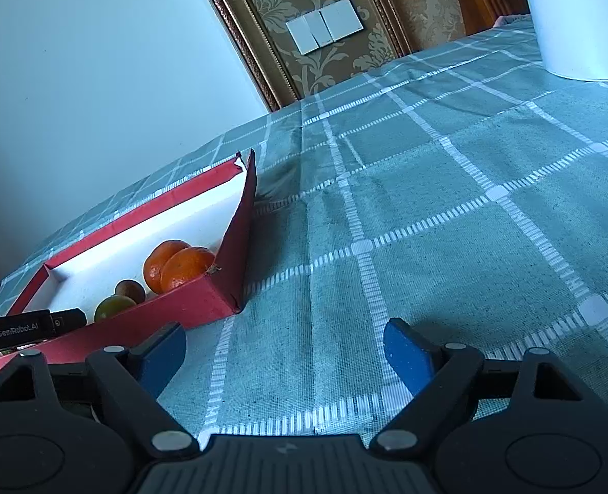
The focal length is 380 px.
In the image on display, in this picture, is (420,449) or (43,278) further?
(43,278)

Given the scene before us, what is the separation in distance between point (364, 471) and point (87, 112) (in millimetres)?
996

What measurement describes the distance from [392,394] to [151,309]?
15.2cm

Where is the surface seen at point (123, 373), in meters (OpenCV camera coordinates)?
(-0.041, 0.029, 0.078)

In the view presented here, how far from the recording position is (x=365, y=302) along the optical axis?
0.190m

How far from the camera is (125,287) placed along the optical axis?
272 millimetres

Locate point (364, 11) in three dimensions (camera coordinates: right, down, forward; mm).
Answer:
(153, -569, 799)

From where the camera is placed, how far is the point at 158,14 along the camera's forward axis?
2.440 ft

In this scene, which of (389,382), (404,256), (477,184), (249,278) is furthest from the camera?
(249,278)

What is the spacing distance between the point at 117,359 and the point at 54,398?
0.028 meters

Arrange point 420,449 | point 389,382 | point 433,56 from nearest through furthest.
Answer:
point 420,449 → point 389,382 → point 433,56

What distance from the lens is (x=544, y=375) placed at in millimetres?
77

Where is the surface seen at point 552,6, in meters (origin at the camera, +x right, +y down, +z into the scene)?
(0.239, -0.223, 0.251)

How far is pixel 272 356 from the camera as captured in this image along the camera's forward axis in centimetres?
18.7

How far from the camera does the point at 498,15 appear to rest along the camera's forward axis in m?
0.776

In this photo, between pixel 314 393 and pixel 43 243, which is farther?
pixel 43 243

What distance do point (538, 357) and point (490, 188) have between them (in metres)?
0.160

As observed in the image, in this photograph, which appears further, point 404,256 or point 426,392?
point 404,256

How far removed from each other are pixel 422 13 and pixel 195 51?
0.620 metres

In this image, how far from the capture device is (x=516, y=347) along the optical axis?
13.1 cm

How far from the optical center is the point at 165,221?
15.44 inches

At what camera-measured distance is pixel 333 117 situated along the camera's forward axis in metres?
0.467

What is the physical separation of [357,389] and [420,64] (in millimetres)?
514
